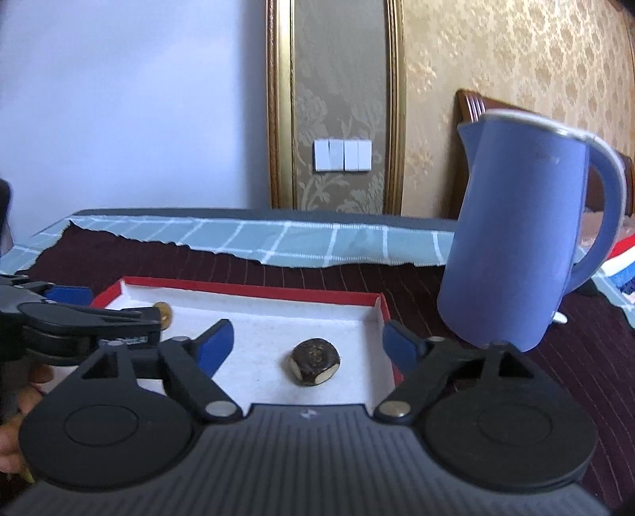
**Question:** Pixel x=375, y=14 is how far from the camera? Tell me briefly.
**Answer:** Close to 0.665 m.

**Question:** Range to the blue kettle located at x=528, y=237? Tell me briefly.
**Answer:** 0.208 m or so.

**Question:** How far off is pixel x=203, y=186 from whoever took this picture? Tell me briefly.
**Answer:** About 0.921 m.

